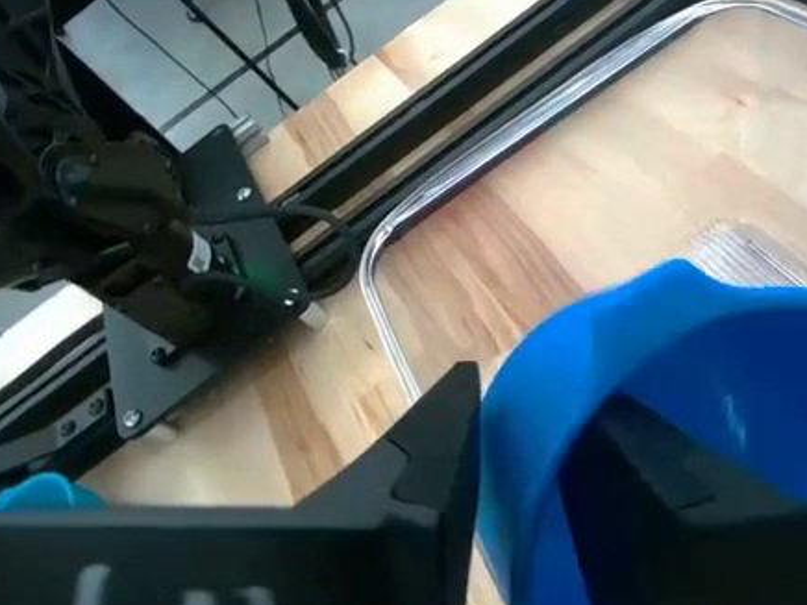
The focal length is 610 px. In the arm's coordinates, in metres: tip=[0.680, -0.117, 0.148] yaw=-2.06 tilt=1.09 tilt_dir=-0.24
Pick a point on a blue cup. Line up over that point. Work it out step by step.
Blue cup: at (776, 369)
Spot straight below the gripper: (663, 566)
Error right in the picture ≈ 0.043 m
Error up in the picture ≈ 0.008 m
Picture right, in the arm's axes = (cos(yaw), sin(yaw)) = (cos(-2.06), sin(-2.06)) = (-0.470, -0.883)
Picture up, in the arm's axes = (-sin(yaw), cos(yaw)) = (0.883, -0.470)
Move = error right · picture right + error up · picture up = 0.043 · (-0.470, -0.883) + 0.008 · (0.883, -0.470) = (-0.013, -0.042) m
Target = tip + move = (0.680, -0.117) + (-0.013, -0.042) = (0.667, -0.159) m
Distance to move = √((-0.013)² + (-0.042)²) = 0.044 m
Lined up to begin with (within 0.02 m)? 0.044 ≥ 0.02, so no
